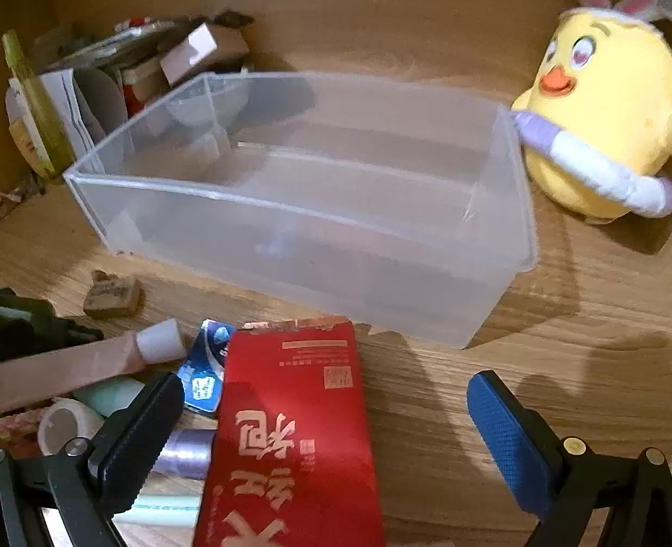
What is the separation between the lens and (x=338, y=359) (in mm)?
127

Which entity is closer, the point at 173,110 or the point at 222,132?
the point at 173,110

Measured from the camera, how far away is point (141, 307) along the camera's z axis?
186mm

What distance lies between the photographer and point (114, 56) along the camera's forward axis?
220mm

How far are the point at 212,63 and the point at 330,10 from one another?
0.444 feet

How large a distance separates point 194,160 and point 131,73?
0.141m

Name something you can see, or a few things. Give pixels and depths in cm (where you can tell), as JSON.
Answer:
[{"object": "clear plastic bin", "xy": [309, 202]}, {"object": "blue sachet", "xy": [205, 371], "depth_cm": 15.1}, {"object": "yellow chick plush", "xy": [608, 126]}, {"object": "red packet", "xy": [287, 475], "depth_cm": 9.0}, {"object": "wooden tag", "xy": [112, 295], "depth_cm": 17.9}]

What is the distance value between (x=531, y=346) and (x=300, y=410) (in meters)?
0.131

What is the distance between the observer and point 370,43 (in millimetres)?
288

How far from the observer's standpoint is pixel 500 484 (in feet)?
0.382

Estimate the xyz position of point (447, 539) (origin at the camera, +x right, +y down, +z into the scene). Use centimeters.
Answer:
(4.9, 11.1, 10.3)

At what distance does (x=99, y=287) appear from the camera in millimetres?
183

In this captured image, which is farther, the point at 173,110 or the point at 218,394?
the point at 173,110

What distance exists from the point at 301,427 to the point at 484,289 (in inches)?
3.30

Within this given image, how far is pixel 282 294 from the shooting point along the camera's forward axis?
0.181 metres

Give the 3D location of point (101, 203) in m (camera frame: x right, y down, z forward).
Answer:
(-0.146, -0.045, 0.169)

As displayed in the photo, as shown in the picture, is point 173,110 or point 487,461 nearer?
point 487,461

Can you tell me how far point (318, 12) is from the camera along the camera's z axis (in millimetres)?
272
